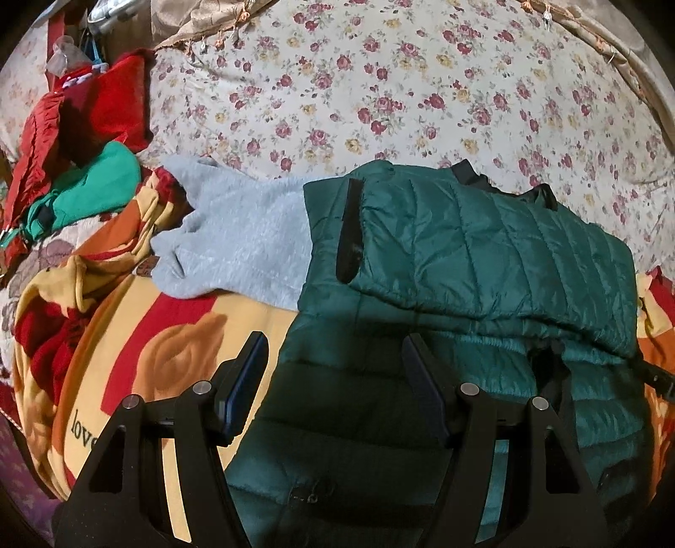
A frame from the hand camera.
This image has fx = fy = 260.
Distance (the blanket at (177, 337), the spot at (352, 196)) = 214 mm
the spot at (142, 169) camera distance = 352 mm
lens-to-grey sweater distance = 250 mm
